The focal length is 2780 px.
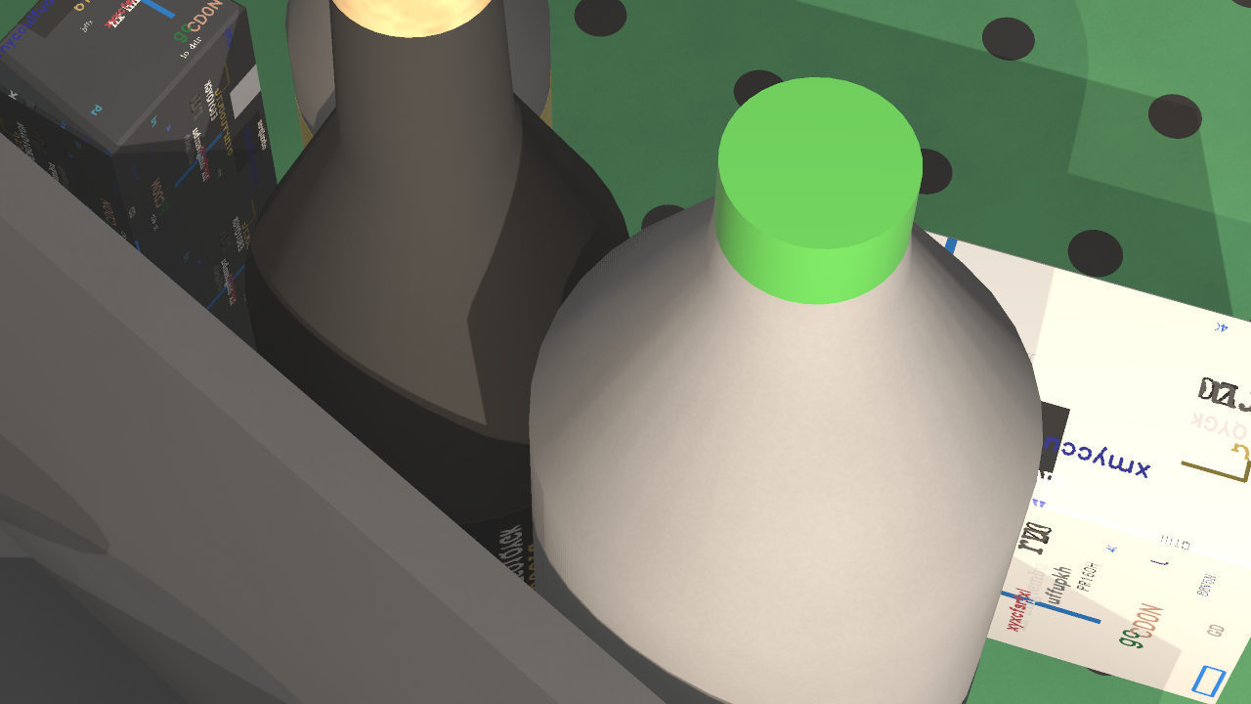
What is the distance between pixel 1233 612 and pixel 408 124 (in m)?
0.27

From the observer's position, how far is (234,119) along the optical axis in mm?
582

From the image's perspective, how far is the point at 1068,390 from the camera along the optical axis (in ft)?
2.14

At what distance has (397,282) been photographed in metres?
0.50

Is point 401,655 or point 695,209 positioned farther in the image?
point 401,655

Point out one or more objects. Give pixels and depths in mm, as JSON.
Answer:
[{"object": "bottle", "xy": [786, 428], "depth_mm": 430}]

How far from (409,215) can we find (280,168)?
0.29m

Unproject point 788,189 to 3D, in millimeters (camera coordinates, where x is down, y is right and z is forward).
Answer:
(-24, 24, 404)

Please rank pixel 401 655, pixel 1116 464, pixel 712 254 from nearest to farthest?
pixel 712 254 → pixel 401 655 → pixel 1116 464

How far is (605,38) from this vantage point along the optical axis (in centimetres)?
79.7

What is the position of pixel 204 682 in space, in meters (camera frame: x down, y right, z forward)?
(0.079, -0.100, 0.662)

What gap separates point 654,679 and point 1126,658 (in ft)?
0.80

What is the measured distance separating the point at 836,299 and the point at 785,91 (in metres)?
0.03

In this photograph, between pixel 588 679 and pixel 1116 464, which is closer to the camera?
pixel 588 679

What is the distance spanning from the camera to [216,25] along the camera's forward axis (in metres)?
0.56

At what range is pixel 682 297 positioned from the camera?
43.3 centimetres

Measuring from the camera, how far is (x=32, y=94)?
21.58 inches

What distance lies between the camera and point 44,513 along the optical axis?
2.173ft
